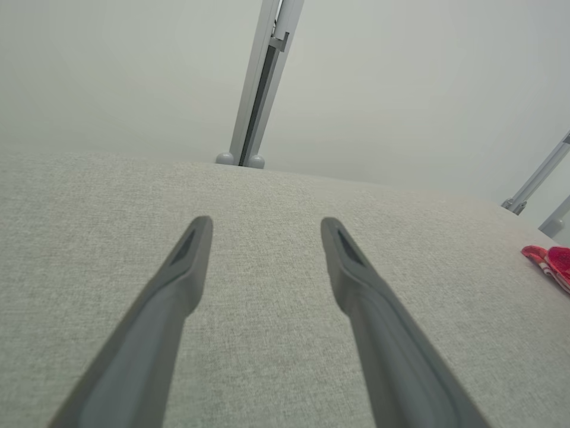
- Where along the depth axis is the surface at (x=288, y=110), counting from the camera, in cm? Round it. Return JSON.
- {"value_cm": 63}
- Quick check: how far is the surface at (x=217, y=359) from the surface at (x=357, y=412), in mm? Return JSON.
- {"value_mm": 81}
